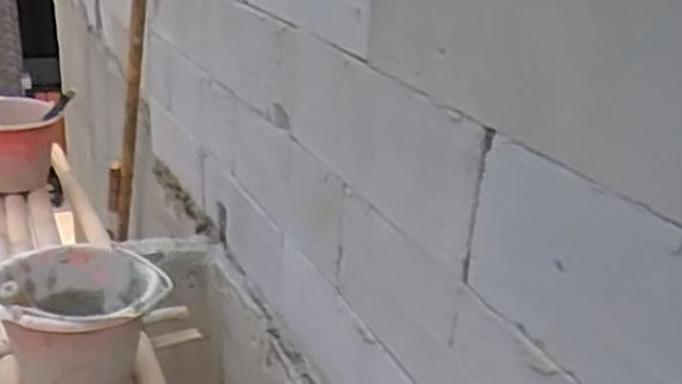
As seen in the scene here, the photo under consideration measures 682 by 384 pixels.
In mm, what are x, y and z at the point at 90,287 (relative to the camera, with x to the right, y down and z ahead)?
(-457, 175, 1410)

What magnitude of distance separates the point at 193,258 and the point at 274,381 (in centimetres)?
49.1

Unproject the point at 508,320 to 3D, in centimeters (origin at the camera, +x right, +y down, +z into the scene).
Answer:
(18.5, 14.4, 88.1)

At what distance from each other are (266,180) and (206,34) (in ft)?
1.512

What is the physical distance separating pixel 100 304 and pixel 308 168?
461 mm

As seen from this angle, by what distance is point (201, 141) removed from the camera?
1983 millimetres

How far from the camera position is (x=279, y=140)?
1488 mm

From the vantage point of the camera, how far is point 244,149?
170.8 cm

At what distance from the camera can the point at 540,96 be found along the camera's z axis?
0.792 meters

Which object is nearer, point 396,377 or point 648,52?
point 648,52

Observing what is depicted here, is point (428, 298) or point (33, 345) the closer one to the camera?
point (428, 298)

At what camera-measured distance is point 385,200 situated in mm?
1117

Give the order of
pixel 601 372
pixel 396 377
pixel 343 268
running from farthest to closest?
pixel 343 268 > pixel 396 377 > pixel 601 372

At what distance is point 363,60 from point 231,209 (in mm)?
799

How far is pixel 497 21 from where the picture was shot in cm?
83.8

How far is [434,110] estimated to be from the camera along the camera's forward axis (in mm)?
966

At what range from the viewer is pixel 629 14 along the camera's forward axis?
678 millimetres

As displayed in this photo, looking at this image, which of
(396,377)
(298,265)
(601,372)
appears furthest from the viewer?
(298,265)

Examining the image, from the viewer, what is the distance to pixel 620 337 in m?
0.718

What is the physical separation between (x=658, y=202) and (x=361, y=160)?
0.554 m

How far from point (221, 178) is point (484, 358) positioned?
108.6 centimetres

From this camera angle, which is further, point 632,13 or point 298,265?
point 298,265

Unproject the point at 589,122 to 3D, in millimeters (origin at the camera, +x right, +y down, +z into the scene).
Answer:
(225, -62, 735)
